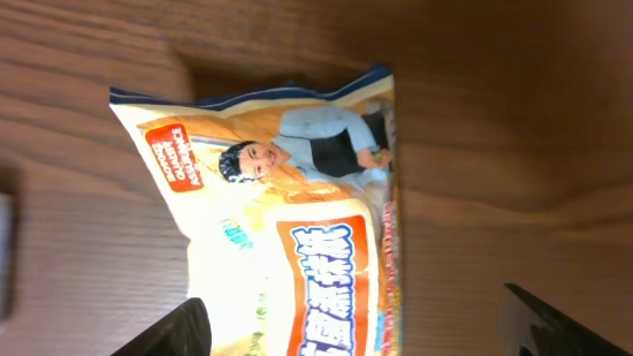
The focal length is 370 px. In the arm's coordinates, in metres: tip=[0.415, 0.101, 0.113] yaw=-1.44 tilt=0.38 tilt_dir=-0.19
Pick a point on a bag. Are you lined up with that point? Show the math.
Bag: at (269, 159)
Going straight down, the gripper lands at: (324, 255)
Offset right in the image ≈ -0.023 m
Offset up in the image ≈ 0.042 m
Image right, in the arm's axes = (cos(yaw), sin(yaw)) = (cos(-1.44), sin(-1.44)) = (0.130, -0.991)
Image up, in the arm's axes = (-sin(yaw), cos(yaw)) = (0.991, 0.130)
Move = offset right * image right + offset up * image up = -0.023 * (0.130, -0.991) + 0.042 * (0.991, 0.130) = (0.039, 0.028) m
Target = tip + move = (0.415, 0.101) + (0.039, 0.028) = (0.454, 0.129) m
Length of the move = sqrt(0.039^2 + 0.028^2) = 0.048 m
Lined up (within 0.02 m)? 0.048 >= 0.02, so no
